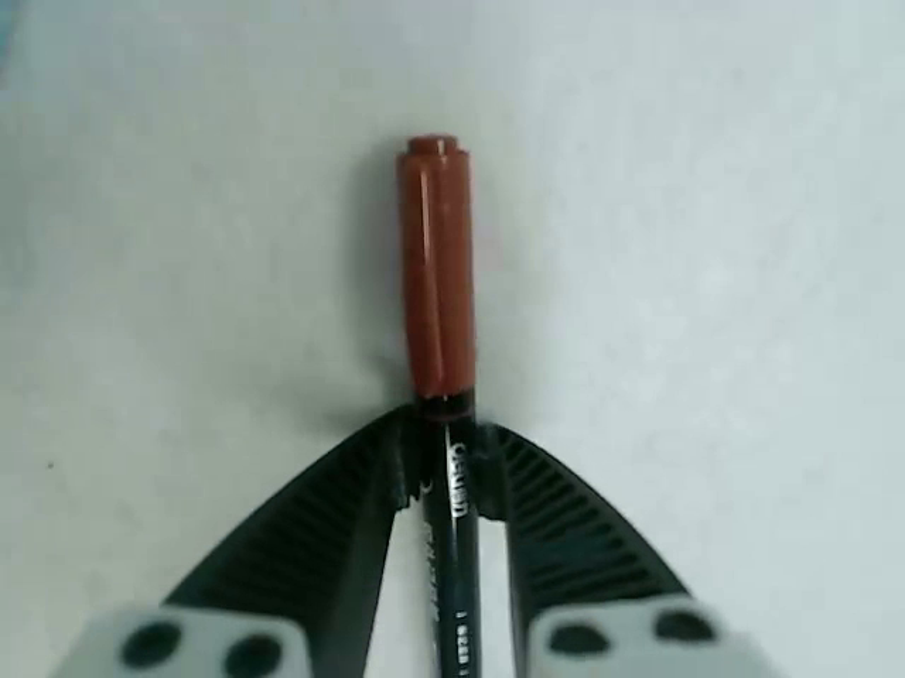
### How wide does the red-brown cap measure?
13 mm

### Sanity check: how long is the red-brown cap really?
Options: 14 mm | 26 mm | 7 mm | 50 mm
50 mm

